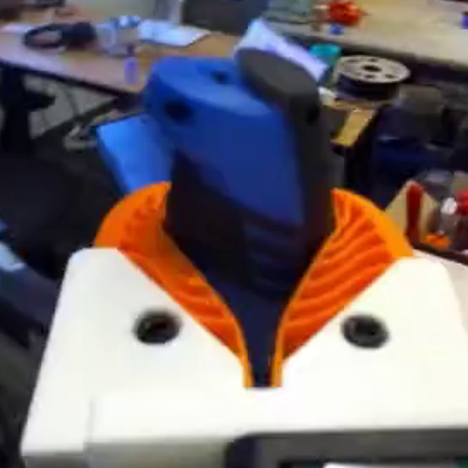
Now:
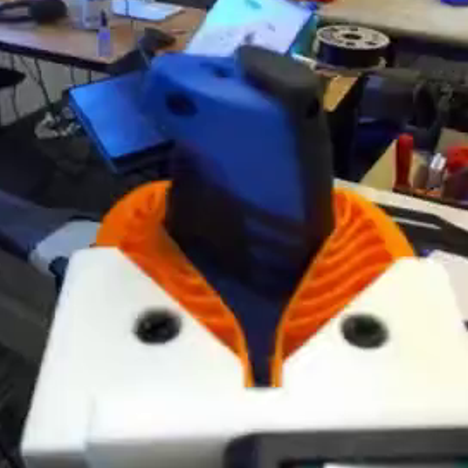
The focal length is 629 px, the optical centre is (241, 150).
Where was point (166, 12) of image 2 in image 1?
[191, 37]
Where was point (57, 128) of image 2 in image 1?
[85, 138]
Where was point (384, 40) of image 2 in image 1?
[403, 72]
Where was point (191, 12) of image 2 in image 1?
[216, 37]
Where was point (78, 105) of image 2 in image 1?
[105, 146]
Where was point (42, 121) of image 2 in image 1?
[70, 132]
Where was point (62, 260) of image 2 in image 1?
hidden
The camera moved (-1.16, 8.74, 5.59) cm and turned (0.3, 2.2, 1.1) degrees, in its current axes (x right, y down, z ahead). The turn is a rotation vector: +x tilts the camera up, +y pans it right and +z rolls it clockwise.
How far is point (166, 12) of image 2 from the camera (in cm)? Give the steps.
Same point in image 1: (191, 37)
Lens distortion: small
Corrected for the turn = (191, 37) rotated by (-0.3, -2.2, -1.1) degrees = (165, 41)
Disparity in y = 41 - 12 = 29 px
Pixels from centre = 41 - 150 = -109 px
Depth = (focal length * move down - pixels from centre * move ahead) / disparity = (629 * 8.74 - (-109) * 5.59) / 29 = (5497.46 - (-609.31)) / 29 = 6106.77 / 29 = 210.6 cm
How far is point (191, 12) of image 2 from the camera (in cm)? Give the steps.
Same point in image 1: (216, 37)
Lens distortion: small
Corrected for the turn = (216, 37) rotated by (-0.3, -2.2, -1.1) degrees = (190, 41)
Disparity in y = 41 - 12 = 29 px
Pixels from centre = 41 - 150 = -109 px
Depth = (focal length * move down - pixels from centre * move ahead) / disparity = (629 * 8.74 - (-109) * 5.59) / 29 = (5497.46 - (-609.31)) / 29 = 6106.77 / 29 = 210.6 cm
